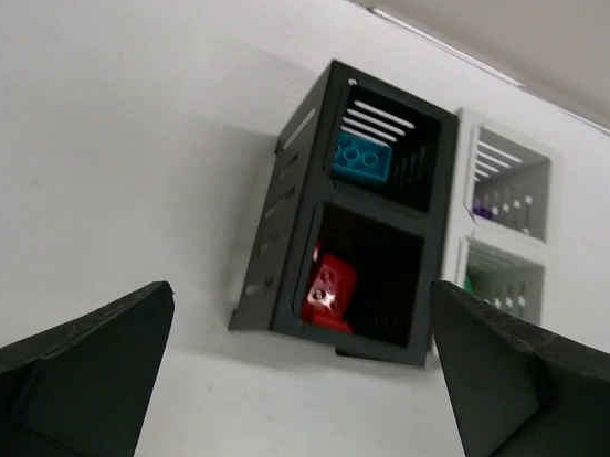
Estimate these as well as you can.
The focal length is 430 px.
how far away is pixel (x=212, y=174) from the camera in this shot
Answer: Maybe 38.7 centimeters.
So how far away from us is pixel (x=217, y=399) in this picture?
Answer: It's about 34.7 centimeters away.
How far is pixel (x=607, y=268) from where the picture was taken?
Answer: Estimated at 53.4 centimeters.
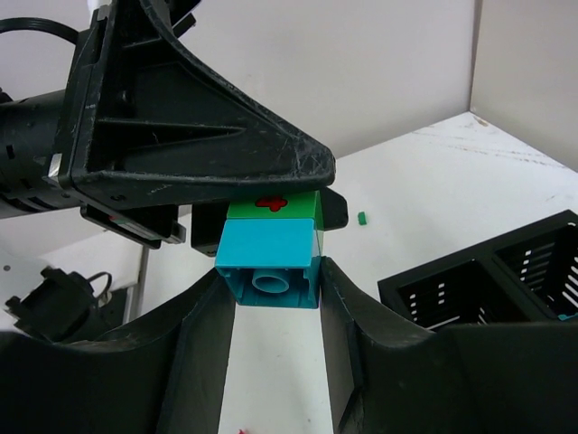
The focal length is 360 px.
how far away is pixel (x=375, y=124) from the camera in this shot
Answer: Maybe 75.3 centimeters.
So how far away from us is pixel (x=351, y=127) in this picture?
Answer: It's about 74.4 centimeters away.
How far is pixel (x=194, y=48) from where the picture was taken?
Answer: Estimated at 59.1 centimeters.
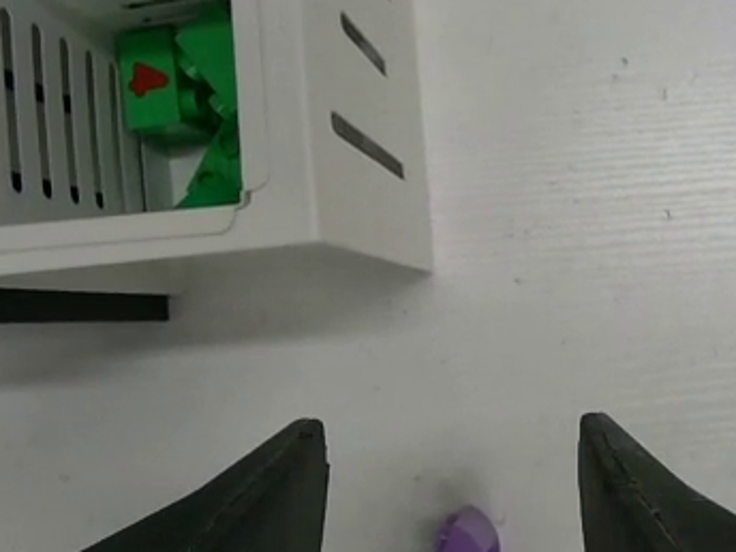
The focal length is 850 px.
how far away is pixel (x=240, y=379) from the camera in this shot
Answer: Maybe 34.5 centimeters.
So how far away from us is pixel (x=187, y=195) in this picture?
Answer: It's about 31.1 centimeters away.
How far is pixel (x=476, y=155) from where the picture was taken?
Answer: Estimated at 32.2 centimeters.
